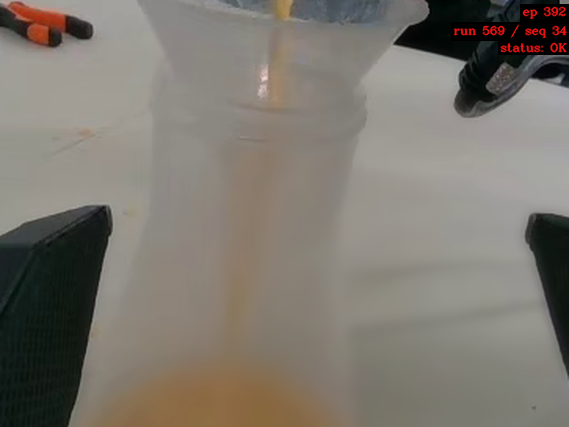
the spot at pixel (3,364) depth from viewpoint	6.3 cm
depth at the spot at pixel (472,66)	16.6 cm
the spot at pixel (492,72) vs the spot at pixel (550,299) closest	The spot at pixel (550,299)
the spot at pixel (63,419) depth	7.9 cm
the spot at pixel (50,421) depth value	7.4 cm
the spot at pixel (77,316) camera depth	8.4 cm
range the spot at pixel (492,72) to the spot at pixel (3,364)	13.8 cm
